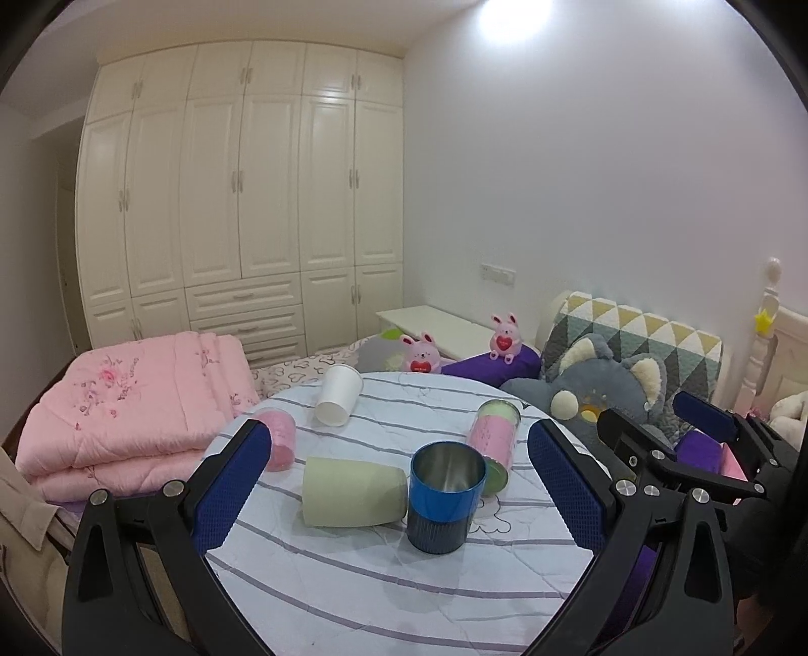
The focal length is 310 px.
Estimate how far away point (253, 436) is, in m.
0.097
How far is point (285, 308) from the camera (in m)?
1.961
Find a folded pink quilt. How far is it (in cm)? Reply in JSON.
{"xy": [132, 399], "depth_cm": 70.6}
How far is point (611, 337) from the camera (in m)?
0.845
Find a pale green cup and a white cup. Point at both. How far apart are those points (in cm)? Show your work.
Pale green cup: pixel (354, 492), depth: about 26.7 cm
White cup: pixel (339, 396), depth: about 45.6 cm
Offset in the image plane: about 7.2 cm
Depth offset = 45.6 - 26.7 = 18.9 cm
Total distance = sqrt(offset in the image plane^2 + depth offset^2) = sqrt(7.2^2 + 18.9^2) = 20.2 cm
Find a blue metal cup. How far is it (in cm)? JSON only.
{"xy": [445, 497], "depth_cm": 21.8}
